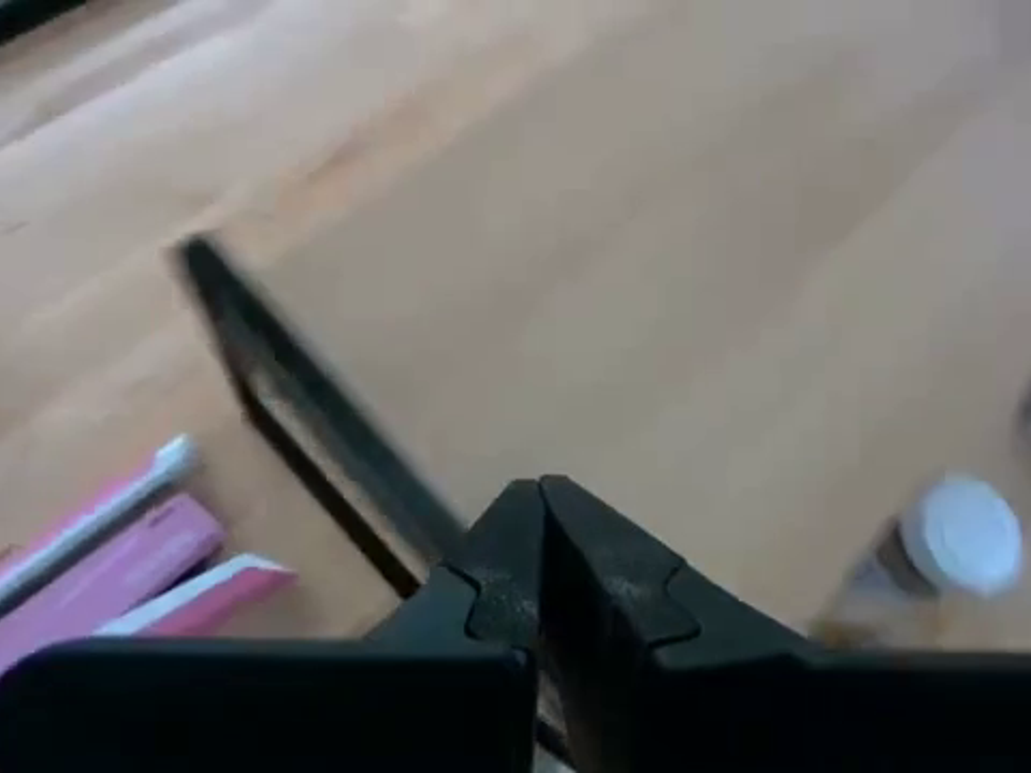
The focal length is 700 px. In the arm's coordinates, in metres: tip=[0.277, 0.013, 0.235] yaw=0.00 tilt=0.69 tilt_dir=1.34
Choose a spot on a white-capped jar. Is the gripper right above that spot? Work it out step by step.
White-capped jar: pixel (948, 540)
Where the gripper would land: (398, 586)
Gap right in the picture: about 0.210 m
Gap up in the picture: about 0.013 m
Picture right, in the arm's axes = (cos(yaw), sin(yaw)) = (cos(0.00), sin(0.00)) = (1.000, 0.000)
Picture up, in the arm's axes = (-sin(yaw), cos(yaw)) = (0.000, 1.000)
Move = gap right * picture right + gap up * picture up = 0.210 * (1.000, 0.000) + 0.013 * (0.000, 1.000) = (0.210, 0.013) m
New position = tip + move = (0.277, 0.013) + (0.210, 0.013) = (0.487, 0.026) m
Distance to move = sqrt(0.210^2 + 0.013^2) = 0.210 m
Lined up (within 0.02 m)? 0.210 >= 0.02, so no
